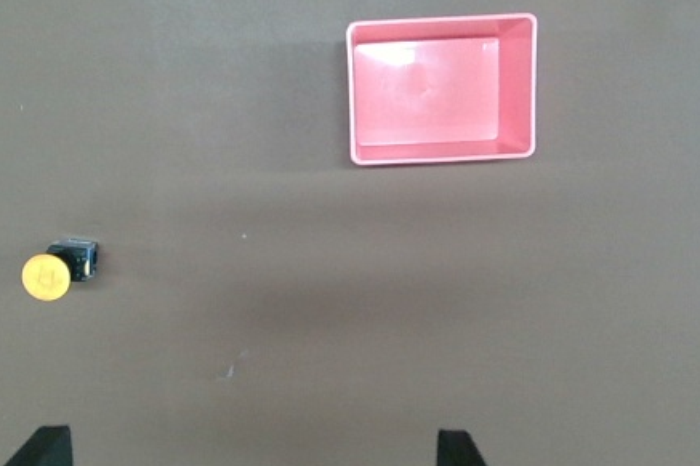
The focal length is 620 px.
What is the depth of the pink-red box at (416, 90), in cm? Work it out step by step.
True size ≈ 15.4 cm
Edge pixels: (350, 94), (536, 85)
Size in pixels = √((536 - 350)² + (94 - 85)²) = 186 px
Depth = focal length × true size / size in pixels = 620 × 15.4 / 186 = 51.3 cm
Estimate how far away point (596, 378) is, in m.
0.59
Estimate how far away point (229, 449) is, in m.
0.61
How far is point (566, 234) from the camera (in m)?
0.57
